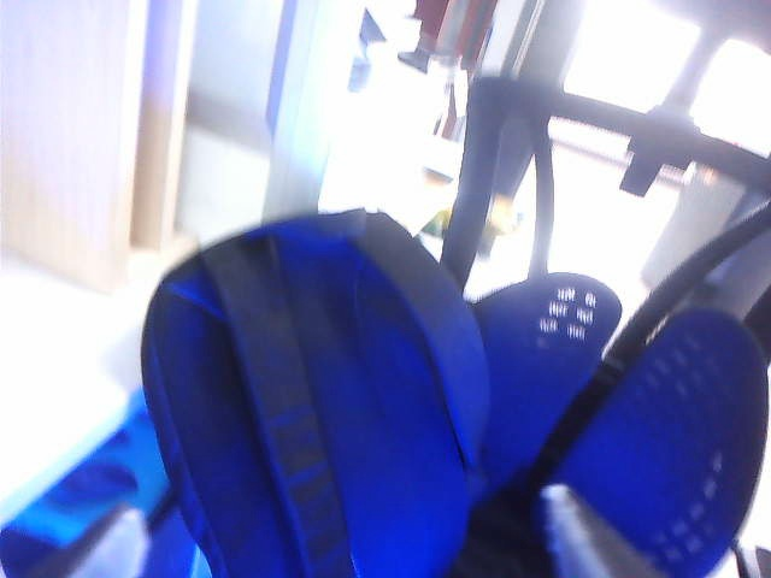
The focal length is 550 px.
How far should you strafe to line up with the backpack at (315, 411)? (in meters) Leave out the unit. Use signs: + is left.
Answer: +0.060
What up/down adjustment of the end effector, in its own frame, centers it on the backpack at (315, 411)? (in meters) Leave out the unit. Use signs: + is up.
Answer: -0.227
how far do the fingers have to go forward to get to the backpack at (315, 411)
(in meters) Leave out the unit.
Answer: 0.281
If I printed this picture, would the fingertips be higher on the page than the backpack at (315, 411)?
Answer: no
